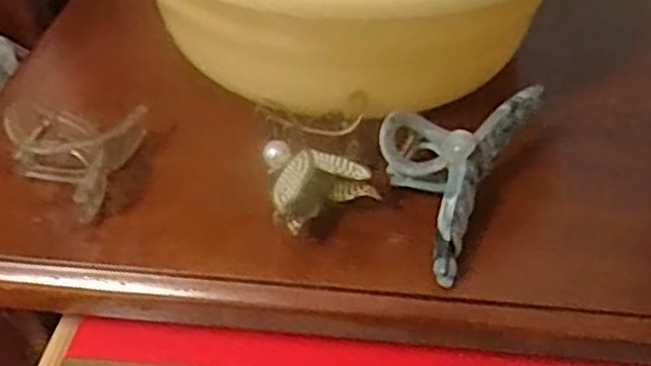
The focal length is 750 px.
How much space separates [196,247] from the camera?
391 mm

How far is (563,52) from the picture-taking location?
49.8cm

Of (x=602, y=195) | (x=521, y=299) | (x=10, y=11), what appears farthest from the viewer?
(x=10, y=11)

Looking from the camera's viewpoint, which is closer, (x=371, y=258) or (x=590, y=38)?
(x=371, y=258)

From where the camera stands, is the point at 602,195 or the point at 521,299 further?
the point at 602,195

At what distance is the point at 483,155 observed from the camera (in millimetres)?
383

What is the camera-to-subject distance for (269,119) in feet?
1.404

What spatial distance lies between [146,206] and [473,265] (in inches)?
6.95

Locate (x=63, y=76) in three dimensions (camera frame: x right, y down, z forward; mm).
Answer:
(-165, -67, 505)

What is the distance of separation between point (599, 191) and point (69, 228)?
28.6 cm

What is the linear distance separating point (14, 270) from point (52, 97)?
0.451ft

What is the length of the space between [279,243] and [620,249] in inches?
7.12

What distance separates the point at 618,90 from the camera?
1.559 feet

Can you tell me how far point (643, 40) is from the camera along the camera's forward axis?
52.1 cm

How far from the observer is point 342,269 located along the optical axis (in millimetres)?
381

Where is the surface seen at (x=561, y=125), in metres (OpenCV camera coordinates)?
(0.144, -0.035, 0.446)

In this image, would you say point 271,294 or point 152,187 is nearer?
point 271,294

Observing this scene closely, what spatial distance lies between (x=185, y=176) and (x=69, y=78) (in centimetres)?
12.5

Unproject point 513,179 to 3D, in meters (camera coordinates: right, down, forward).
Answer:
(0.107, -0.002, 0.418)

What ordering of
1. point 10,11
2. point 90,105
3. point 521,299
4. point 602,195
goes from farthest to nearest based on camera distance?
1. point 10,11
2. point 90,105
3. point 602,195
4. point 521,299

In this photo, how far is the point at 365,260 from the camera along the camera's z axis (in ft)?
1.262

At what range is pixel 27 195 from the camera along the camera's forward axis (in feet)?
1.351

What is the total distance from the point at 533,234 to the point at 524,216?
0.014 metres
